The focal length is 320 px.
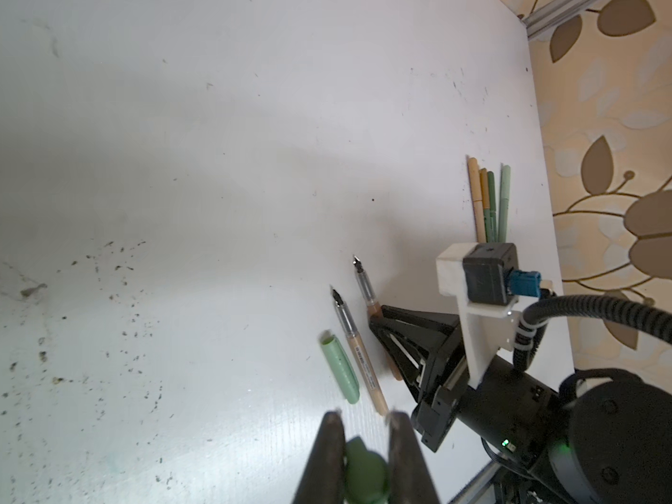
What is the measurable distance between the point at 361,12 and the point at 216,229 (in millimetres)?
282

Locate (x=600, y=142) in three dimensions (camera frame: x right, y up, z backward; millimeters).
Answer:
(549, 212, -604)

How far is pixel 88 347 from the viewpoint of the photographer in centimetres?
19.0

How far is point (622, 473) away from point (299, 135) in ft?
0.95

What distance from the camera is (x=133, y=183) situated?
21.1 centimetres

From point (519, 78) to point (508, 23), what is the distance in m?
0.10

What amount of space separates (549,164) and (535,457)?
0.68 meters

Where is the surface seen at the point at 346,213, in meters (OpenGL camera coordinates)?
(0.012, 0.034, -0.305)

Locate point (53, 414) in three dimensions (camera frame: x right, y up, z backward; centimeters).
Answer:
(-14.4, -7.8, -18.0)

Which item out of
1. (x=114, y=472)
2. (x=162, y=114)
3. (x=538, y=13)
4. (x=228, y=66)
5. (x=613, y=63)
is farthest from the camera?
(x=538, y=13)

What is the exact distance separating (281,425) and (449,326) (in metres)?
0.15

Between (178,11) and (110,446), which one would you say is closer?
(110,446)

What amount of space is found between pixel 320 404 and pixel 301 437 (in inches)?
1.01

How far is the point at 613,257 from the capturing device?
0.59 m

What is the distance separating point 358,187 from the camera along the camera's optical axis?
317 millimetres

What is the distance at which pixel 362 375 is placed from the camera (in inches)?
11.63

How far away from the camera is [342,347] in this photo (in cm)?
28.1

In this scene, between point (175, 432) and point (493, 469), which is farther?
point (493, 469)

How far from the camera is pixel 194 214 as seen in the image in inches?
9.00

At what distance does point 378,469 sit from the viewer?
0.08 meters

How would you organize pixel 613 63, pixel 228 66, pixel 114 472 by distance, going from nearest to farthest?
pixel 114 472 → pixel 228 66 → pixel 613 63

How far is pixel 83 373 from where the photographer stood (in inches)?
7.40

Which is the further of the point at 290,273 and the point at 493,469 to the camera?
the point at 493,469
